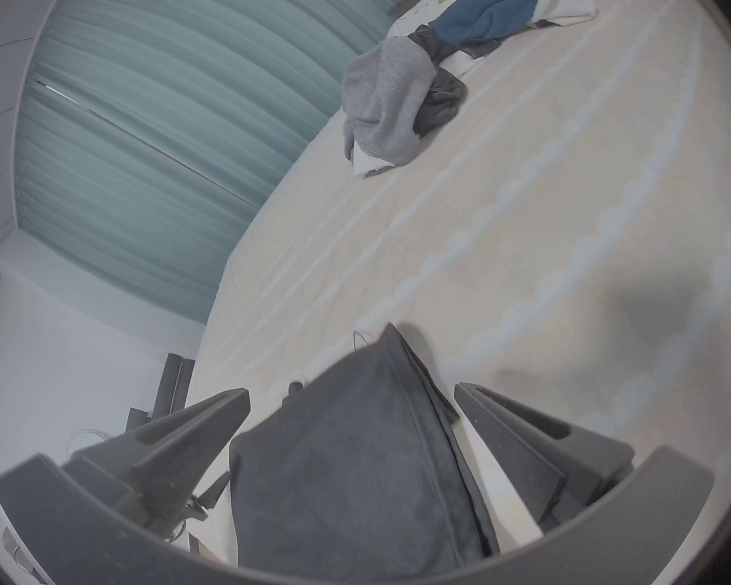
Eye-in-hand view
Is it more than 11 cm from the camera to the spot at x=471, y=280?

yes

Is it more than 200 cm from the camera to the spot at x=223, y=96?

no

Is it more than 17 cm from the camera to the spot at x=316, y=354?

yes

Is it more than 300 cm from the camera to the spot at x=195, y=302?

no

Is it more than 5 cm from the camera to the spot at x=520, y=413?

yes

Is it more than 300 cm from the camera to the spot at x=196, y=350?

no

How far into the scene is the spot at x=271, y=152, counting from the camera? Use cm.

119.3

